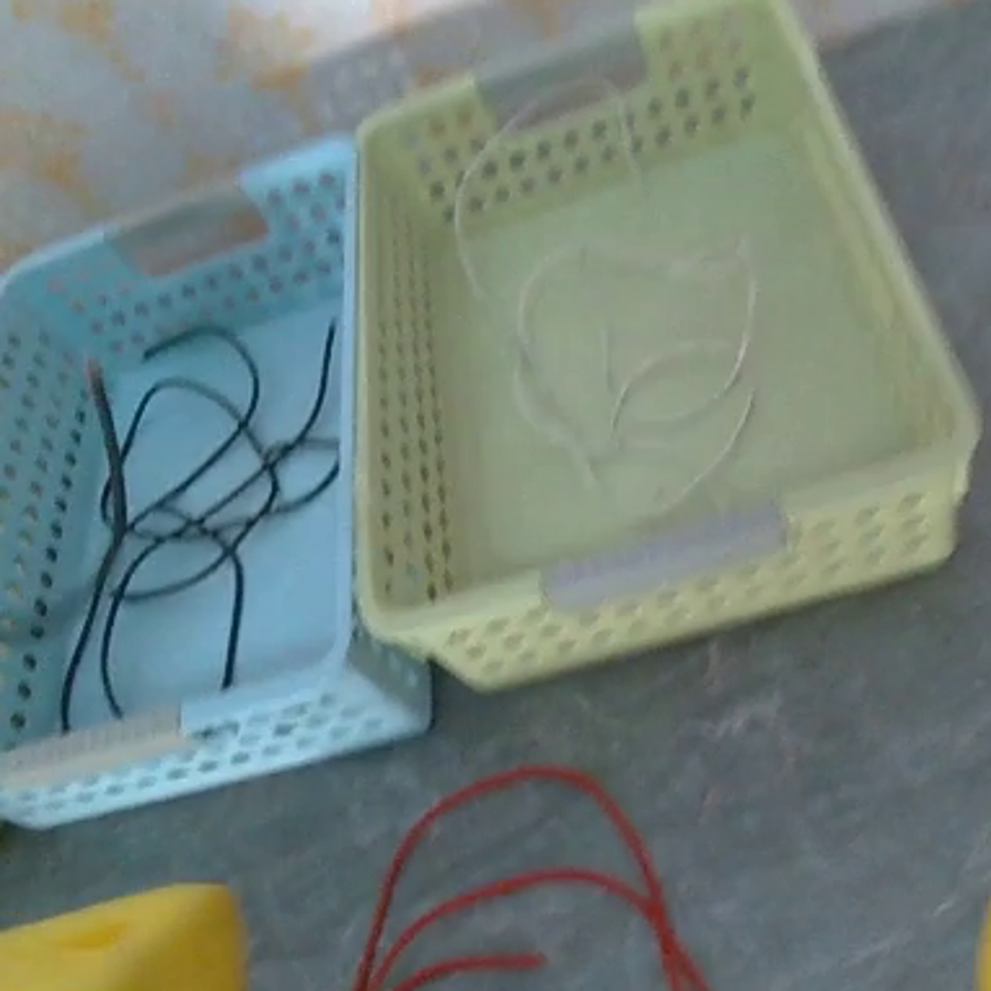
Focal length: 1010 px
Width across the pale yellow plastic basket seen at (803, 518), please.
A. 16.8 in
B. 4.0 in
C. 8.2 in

C.

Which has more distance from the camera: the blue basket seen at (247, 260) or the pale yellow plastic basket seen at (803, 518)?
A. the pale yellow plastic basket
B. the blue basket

B.

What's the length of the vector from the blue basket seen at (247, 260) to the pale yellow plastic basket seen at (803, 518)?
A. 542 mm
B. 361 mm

B.

